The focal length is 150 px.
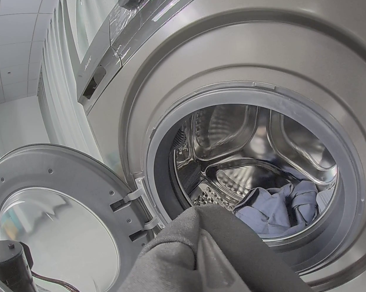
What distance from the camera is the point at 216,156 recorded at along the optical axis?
510mm

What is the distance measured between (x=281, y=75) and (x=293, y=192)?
0.36 meters

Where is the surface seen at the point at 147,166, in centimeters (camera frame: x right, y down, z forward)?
(-6.2, 3.5, 26.2)

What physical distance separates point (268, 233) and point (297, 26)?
0.35 metres

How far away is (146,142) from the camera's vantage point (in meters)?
0.25

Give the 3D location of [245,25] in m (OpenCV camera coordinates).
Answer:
(0.057, -0.113, 0.114)

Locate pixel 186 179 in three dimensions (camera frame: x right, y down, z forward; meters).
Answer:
(0.012, 0.109, 0.497)

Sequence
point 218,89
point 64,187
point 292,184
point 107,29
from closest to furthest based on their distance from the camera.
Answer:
1. point 218,89
2. point 107,29
3. point 64,187
4. point 292,184

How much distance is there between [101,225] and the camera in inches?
10.29

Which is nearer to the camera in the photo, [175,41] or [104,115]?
[175,41]

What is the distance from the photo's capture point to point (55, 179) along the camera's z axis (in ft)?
0.78

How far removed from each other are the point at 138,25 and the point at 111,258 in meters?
0.42

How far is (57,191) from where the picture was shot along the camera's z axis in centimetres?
23.7

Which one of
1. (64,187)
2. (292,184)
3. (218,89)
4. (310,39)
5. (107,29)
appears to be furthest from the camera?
(292,184)

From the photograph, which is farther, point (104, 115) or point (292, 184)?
point (292, 184)

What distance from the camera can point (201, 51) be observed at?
0.492ft

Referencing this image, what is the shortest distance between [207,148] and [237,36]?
0.42 m

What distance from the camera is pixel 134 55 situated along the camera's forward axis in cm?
18.9

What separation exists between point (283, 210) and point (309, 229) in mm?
94

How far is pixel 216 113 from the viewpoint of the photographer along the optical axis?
0.47 metres

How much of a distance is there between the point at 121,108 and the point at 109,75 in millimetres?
63

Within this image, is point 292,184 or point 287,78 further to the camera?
point 292,184

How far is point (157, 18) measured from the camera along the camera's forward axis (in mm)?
150
